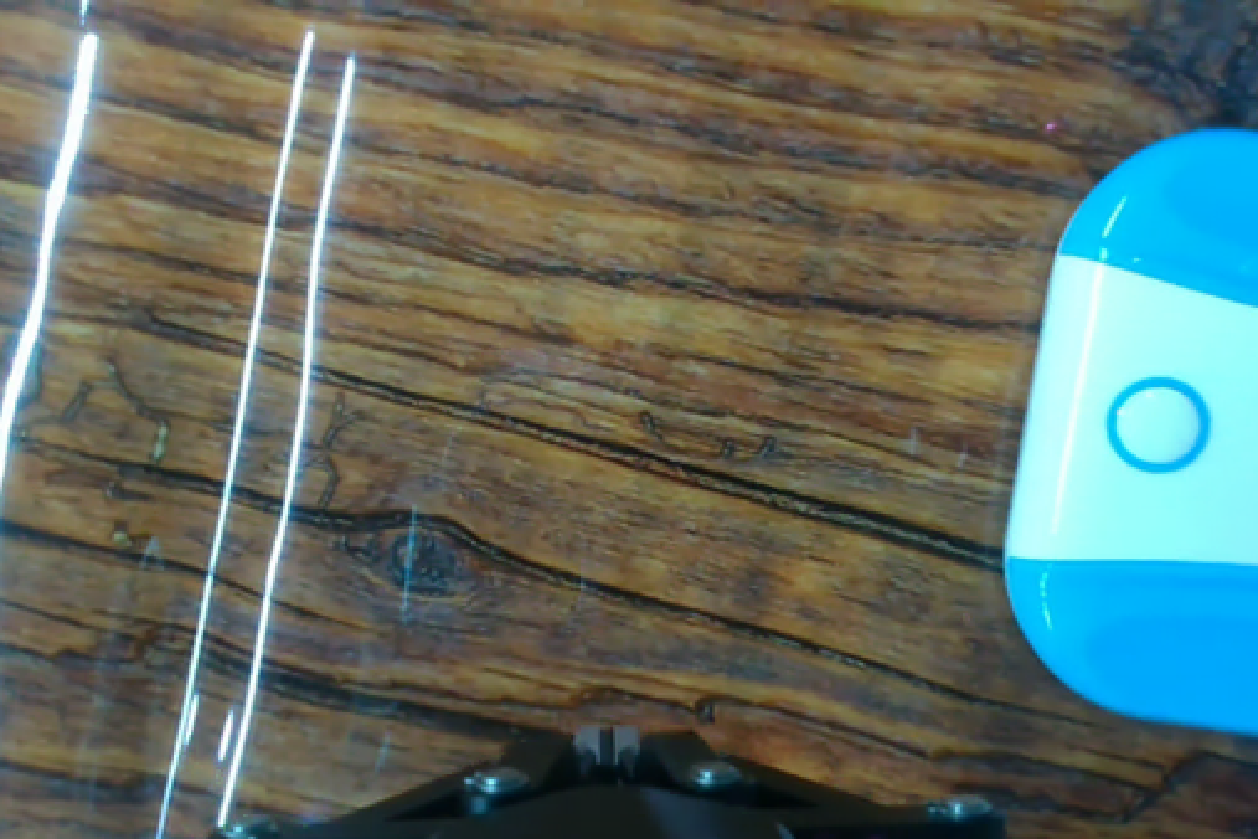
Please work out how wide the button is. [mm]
That'd be about 25 mm.
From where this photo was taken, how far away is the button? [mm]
307 mm.
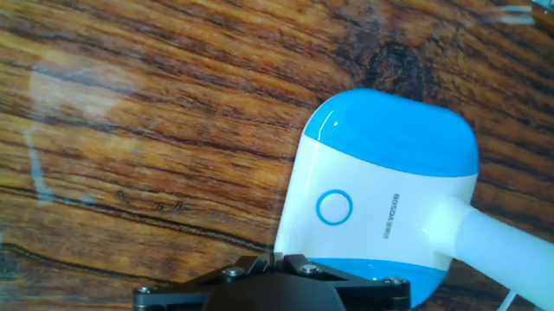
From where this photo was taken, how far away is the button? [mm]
273 mm.
